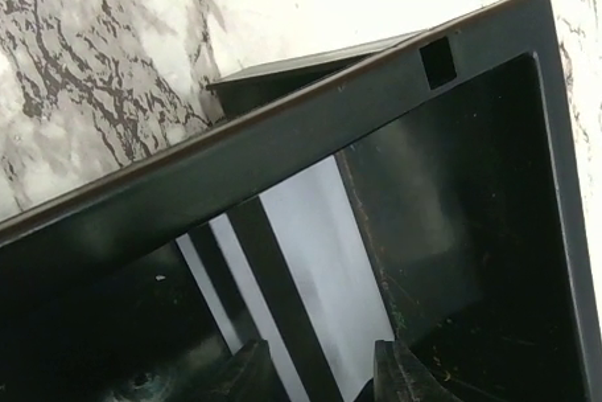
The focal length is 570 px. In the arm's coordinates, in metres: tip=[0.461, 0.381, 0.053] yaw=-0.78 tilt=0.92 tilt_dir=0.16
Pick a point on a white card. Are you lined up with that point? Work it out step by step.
White card: pixel (308, 277)
Where the gripper would land if it went straight down: (277, 330)
Offset right in the picture ≈ 0.011 m
Offset up in the picture ≈ 0.015 m
Picture right, in the arm's axes = (cos(yaw), sin(yaw)) = (cos(-0.78), sin(-0.78)) = (0.711, -0.703)
Picture up, in the arm's axes = (-sin(yaw), cos(yaw)) = (0.703, 0.711)
Move = offset right × picture right + offset up × picture up = 0.011 × (0.711, -0.703) + 0.015 × (0.703, 0.711) = (0.018, 0.003) m
New position = tip + move = (0.461, 0.381) + (0.018, 0.003) = (0.479, 0.384) m
Distance to move = √(0.018² + 0.003²) = 0.018 m
Lined up (within 0.02 m)? 0.018 < 0.02, so yes
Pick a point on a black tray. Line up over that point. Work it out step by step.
Black tray: pixel (380, 97)
Where the gripper would land if it went straight down: (277, 330)
Offset right in the picture ≈ -0.023 m (measured in the arm's xy plane; from this camera angle, the point appears right of the landing spot)
Offset up in the picture ≈ 0.056 m
Picture right, in the arm's axes = (cos(yaw), sin(yaw)) = (cos(-0.78), sin(-0.78)) = (0.711, -0.703)
Picture up, in the arm's axes = (-sin(yaw), cos(yaw)) = (0.703, 0.711)
Move = offset right × picture right + offset up × picture up = -0.023 × (0.711, -0.703) + 0.056 × (0.703, 0.711) = (0.023, 0.056) m
New position = tip + move = (0.461, 0.381) + (0.023, 0.056) = (0.484, 0.437) m
Distance to move = √(0.023² + 0.056²) = 0.061 m
Already lined up (within 0.02 m)? 0.061 ≥ 0.02, so no
